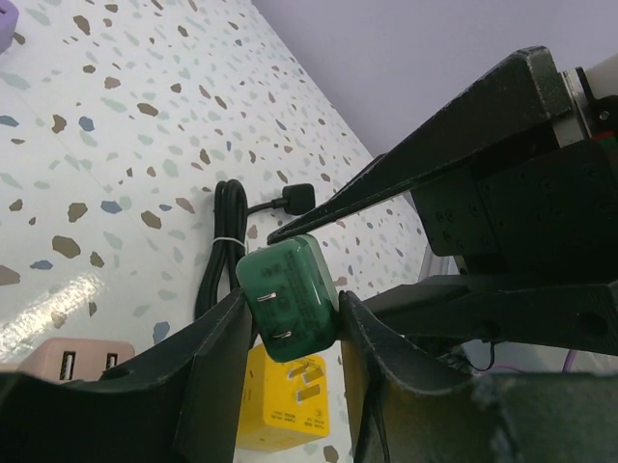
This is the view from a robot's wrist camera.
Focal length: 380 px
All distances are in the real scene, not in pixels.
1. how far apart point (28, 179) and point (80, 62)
~14.6cm
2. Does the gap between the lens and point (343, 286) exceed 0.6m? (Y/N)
N
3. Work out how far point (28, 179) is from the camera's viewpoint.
~26.2cm
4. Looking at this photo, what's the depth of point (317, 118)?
~64.2cm
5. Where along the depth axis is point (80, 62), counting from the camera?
~34.3cm
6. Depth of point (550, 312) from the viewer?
~11.7cm
